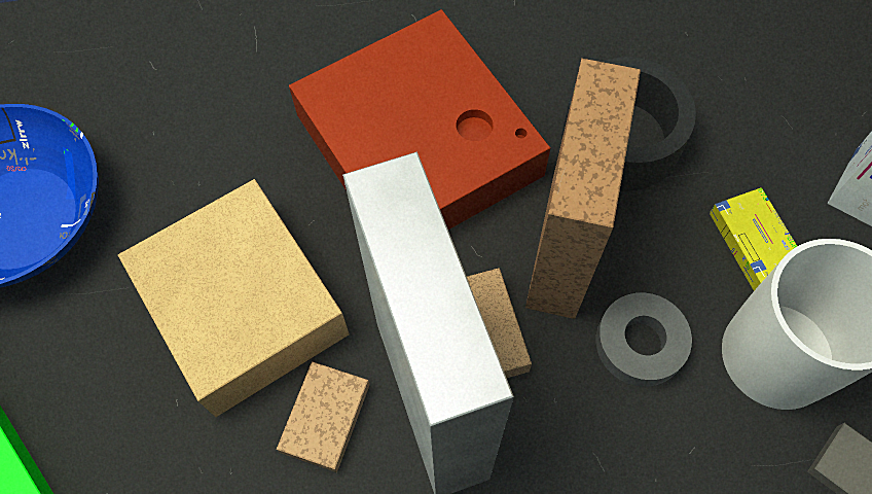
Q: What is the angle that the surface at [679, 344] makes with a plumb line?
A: 90°
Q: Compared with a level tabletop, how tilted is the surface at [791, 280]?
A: 89°
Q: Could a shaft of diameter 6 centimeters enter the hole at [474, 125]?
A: no
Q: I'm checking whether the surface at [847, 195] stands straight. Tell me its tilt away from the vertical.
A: 0°
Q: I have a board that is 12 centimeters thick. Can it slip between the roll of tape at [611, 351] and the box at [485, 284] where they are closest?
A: no
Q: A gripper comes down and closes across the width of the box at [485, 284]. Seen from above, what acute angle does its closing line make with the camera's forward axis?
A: 74°
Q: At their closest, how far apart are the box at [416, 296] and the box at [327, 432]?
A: 2 centimeters
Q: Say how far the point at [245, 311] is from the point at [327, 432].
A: 11 centimeters
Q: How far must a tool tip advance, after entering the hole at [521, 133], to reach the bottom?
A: 1 centimeter
